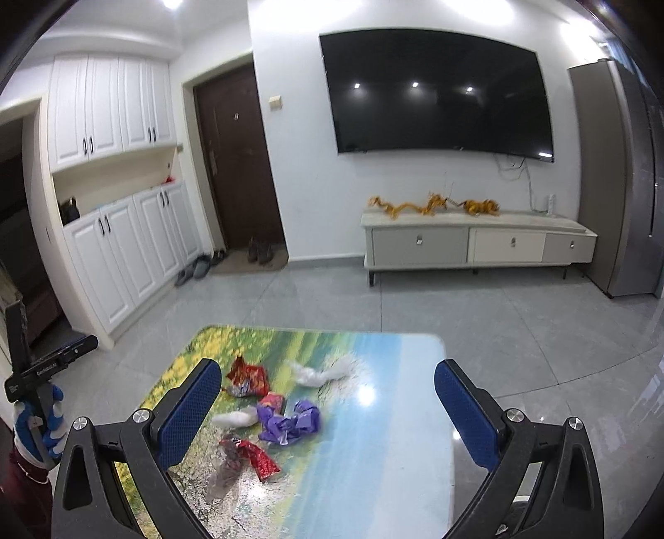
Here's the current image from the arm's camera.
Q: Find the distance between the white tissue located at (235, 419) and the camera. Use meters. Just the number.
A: 0.3
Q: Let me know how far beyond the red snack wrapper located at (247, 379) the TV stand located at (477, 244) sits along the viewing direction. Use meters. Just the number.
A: 0.9
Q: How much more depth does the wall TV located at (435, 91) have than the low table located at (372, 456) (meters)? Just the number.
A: 0.8
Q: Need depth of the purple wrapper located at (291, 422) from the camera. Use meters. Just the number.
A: 0.3
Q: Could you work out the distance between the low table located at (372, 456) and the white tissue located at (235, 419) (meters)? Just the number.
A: 0.2
